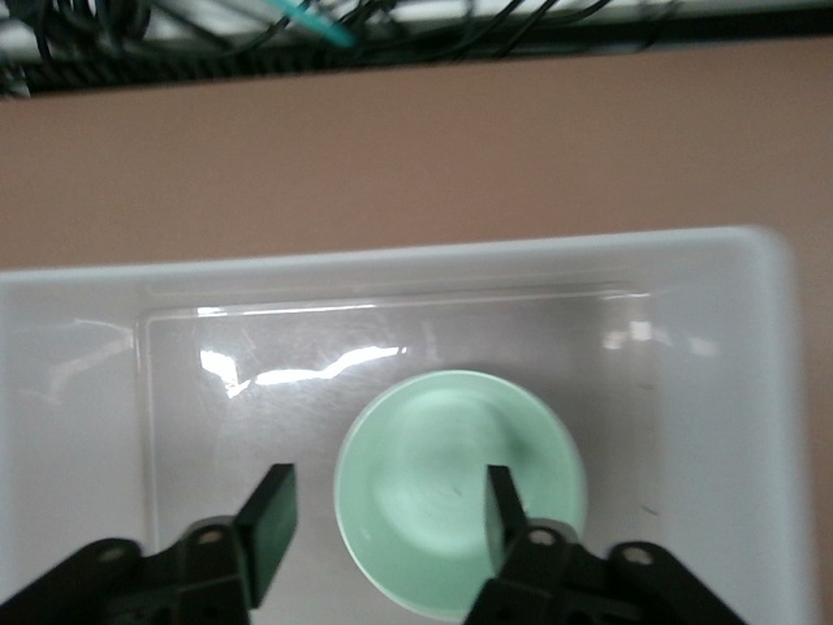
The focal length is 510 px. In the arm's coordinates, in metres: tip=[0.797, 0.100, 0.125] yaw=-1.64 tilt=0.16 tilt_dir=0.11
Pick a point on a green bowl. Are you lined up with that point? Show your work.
Green bowl: at (421, 445)
Where the gripper would land: (409, 443)
Error right in the image ≈ 0.006 m
Error up in the image ≈ -0.002 m
Image right, in the arm's axes = (cos(yaw), sin(yaw)) = (cos(-1.64), sin(-1.64)) = (-0.069, -0.998)
Image up, in the arm's axes = (-sin(yaw), cos(yaw)) = (0.998, -0.069)
Move = error right * image right + error up * image up = 0.006 * (-0.069, -0.998) + (-0.002) * (0.998, -0.069) = (-0.002, -0.006) m
Target = tip + move = (0.797, 0.100) + (-0.002, -0.006) = (0.795, 0.094) m
Length of the move = sqrt((-0.002)^2 + (-0.006)^2) = 0.006 m
Lined up (within 0.02 m)? 0.006 < 0.02, so yes
